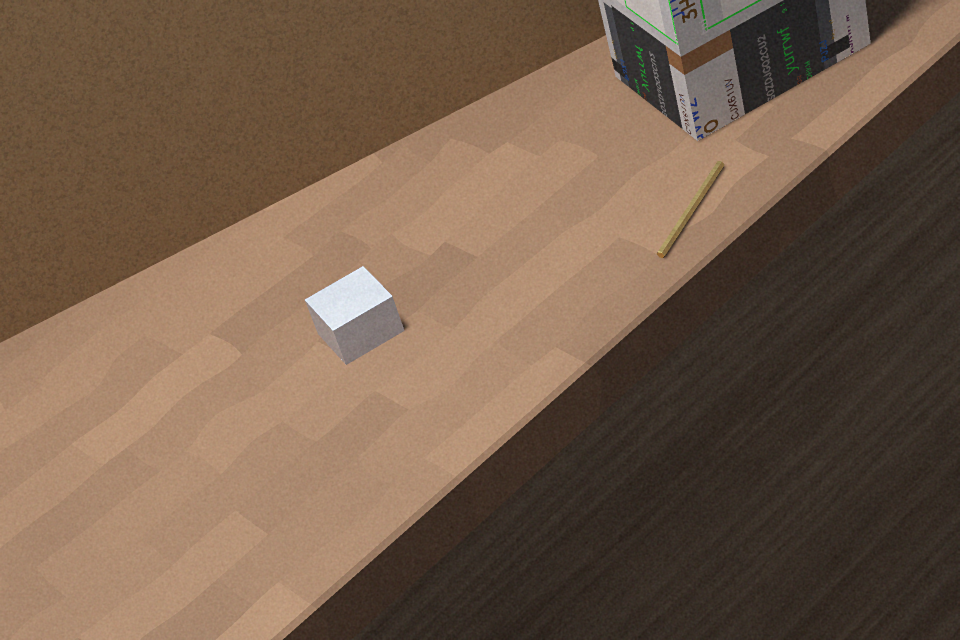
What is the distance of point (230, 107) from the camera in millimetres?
886

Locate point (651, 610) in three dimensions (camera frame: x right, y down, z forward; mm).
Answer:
(127, 214, 1514)

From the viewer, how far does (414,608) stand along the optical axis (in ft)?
5.143

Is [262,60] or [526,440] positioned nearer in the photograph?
[526,440]

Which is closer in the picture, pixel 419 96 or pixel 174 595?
pixel 174 595

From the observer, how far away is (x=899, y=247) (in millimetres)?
1736

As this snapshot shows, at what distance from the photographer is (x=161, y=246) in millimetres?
908

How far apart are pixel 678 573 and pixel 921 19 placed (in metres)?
0.701

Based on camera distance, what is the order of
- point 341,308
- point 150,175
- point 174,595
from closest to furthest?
point 174,595, point 341,308, point 150,175

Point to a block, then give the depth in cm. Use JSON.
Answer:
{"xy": [354, 315], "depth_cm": 82.5}

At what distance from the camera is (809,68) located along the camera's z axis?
2.943 ft

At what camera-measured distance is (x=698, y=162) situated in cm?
87.7

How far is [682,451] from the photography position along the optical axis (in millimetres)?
1623

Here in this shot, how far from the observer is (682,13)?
2.770ft

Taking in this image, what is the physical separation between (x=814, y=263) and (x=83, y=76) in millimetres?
1007

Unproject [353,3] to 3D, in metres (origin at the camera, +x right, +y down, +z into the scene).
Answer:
(-0.055, -0.137, 0.886)

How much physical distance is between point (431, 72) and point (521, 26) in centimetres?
4.7
